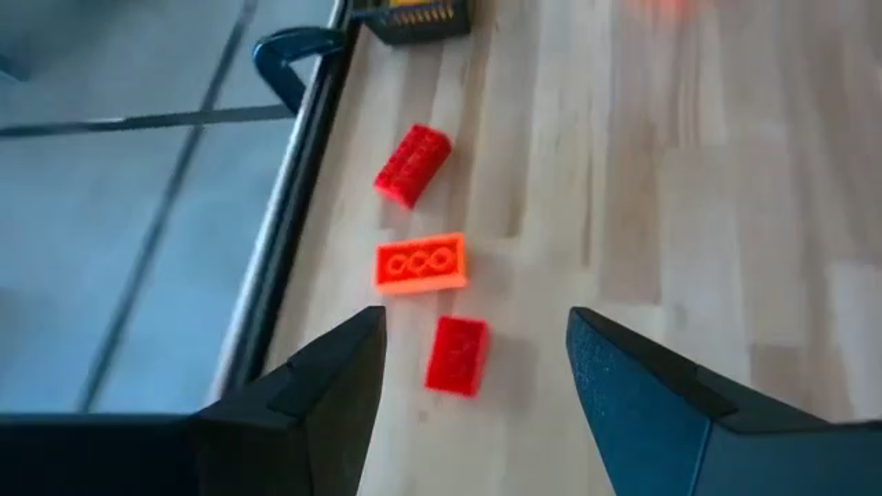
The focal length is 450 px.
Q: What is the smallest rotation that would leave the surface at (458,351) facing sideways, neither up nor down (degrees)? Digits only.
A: 83
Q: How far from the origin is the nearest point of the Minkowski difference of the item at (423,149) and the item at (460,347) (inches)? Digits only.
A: 3.9
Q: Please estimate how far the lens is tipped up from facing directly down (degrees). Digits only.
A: 29
